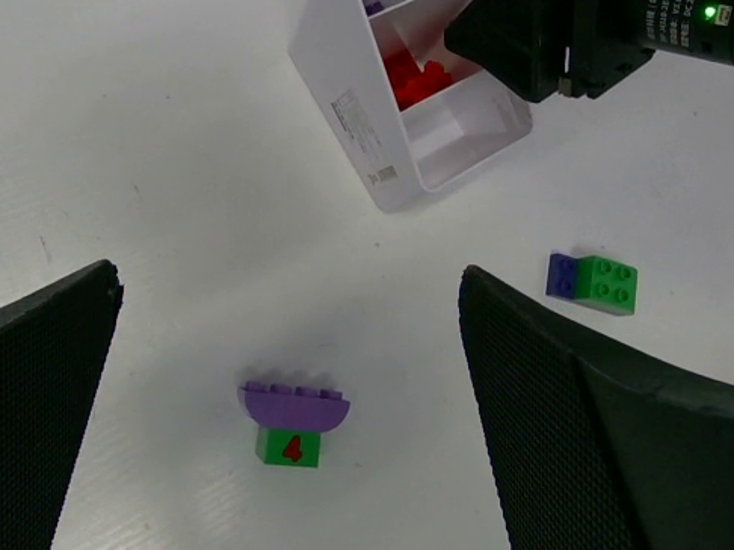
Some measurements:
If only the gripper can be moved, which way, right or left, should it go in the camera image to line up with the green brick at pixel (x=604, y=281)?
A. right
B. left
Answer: A
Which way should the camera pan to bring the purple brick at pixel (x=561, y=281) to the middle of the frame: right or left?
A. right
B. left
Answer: A
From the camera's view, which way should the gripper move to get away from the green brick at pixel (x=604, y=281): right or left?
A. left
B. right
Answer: A
